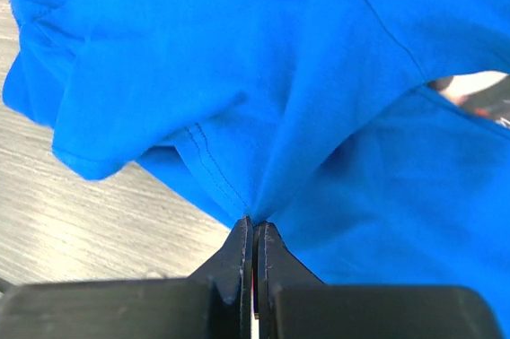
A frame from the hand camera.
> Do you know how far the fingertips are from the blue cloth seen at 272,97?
5.8 centimeters.
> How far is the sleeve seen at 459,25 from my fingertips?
11.0 centimeters.
